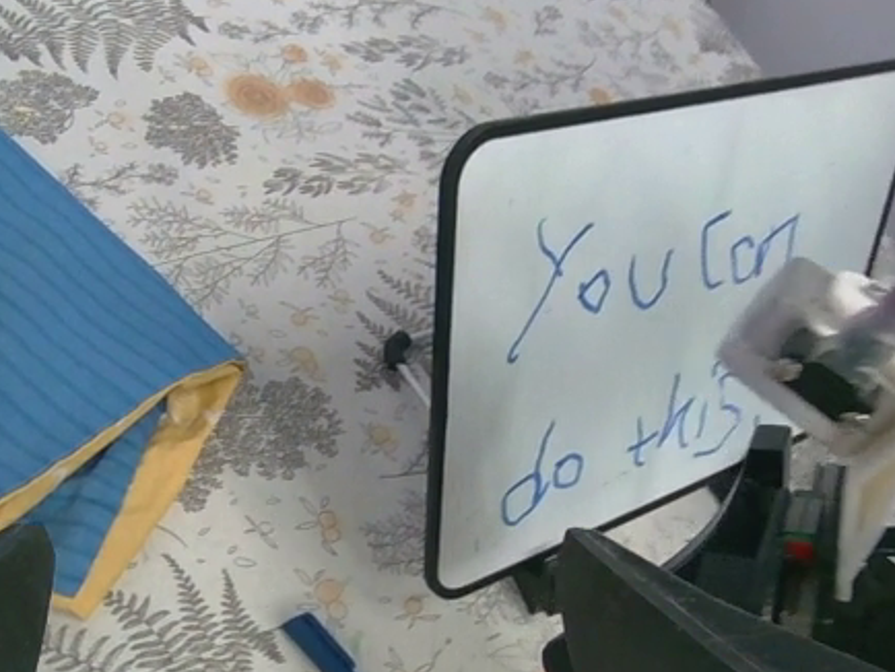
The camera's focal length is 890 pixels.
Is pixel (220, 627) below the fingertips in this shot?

yes

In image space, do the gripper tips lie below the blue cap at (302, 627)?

no

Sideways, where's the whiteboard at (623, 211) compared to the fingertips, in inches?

4.9in right

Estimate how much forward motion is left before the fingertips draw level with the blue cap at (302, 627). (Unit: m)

0.106m

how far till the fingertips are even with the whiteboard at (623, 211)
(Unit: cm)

21.8cm

